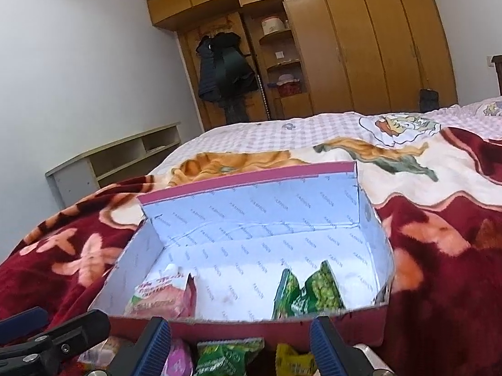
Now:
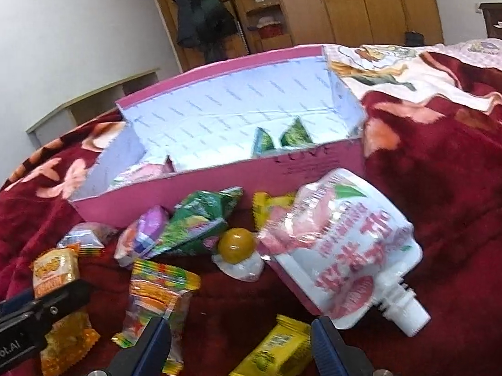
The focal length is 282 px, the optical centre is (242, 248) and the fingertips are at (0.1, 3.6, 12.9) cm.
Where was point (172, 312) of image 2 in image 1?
out of view
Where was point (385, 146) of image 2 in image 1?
[408, 286]
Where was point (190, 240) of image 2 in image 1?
out of view
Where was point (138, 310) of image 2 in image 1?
out of view
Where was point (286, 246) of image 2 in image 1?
out of view
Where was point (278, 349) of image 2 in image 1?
out of view
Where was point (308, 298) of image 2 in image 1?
out of view
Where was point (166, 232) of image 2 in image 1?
out of view
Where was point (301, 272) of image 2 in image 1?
out of view
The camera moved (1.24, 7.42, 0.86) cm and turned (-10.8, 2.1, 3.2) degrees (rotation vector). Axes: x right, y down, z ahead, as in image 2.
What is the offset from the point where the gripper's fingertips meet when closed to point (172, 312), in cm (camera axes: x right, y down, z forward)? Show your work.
Same point in image 1: out of view, so can't triangulate
Depth ~ 14.3 cm
Right of the camera ~ -3.7 cm
Down from the camera ~ 3.3 cm
Offset = (right, down, depth) - fingertips = (-3.7, 3.3, 14.3) - (0.1, 3.6, 12.9) = (-3.8, -0.3, 1.4) cm
Between the fingers? maybe
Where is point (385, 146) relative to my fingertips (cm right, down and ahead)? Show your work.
Same point in image 1: (408, 286)
Lens distortion: too large to triangulate
Depth ~ 21.4 cm
Right of the camera ~ 12.7 cm
Down from the camera ~ -9.1 cm
Offset = (right, down, depth) - fingertips = (12.7, -9.1, 21.4) - (0.1, 3.6, 12.9) = (12.6, -12.7, 8.5) cm
Between the fingers? no
